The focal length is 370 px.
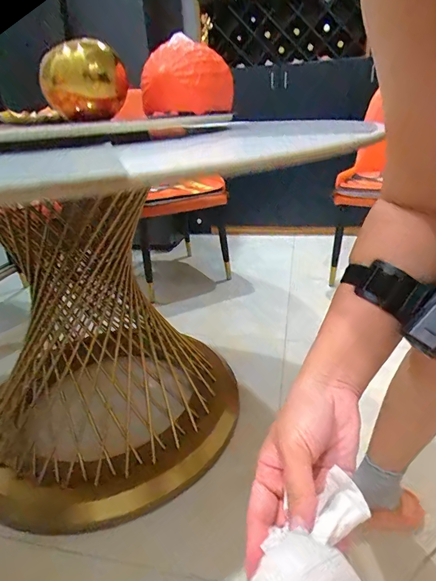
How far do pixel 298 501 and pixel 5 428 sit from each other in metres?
0.92

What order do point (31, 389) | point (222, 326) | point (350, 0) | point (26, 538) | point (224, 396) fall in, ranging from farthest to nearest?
point (350, 0), point (222, 326), point (224, 396), point (31, 389), point (26, 538)

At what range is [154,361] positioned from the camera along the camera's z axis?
37.80 inches

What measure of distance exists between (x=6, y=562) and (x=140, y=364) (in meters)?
0.60

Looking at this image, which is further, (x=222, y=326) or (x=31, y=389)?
(x=222, y=326)

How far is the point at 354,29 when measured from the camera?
210.9 centimetres

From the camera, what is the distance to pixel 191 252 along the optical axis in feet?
7.61

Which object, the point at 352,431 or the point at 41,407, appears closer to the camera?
the point at 352,431

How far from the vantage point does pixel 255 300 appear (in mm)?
1866

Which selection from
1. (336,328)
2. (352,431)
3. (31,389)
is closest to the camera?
(352,431)

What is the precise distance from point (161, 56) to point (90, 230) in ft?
1.12

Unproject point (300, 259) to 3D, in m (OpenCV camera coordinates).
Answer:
(0.443, -0.167, 2.013)

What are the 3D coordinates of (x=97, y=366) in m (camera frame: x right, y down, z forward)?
(-0.291, 0.184, 0.904)

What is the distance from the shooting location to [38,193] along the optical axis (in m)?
0.62

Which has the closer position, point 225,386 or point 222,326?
point 225,386

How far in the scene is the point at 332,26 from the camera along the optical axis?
2.06 meters

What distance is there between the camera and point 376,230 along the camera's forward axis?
0.34 metres

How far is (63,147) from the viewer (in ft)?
1.52

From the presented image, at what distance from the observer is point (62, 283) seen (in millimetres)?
849

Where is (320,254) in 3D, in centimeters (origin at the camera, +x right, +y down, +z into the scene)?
(55.6, -19.3, 201.9)

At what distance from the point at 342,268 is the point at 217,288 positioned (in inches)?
23.36

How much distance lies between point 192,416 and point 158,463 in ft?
0.47

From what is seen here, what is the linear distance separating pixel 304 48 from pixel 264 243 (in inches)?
45.11
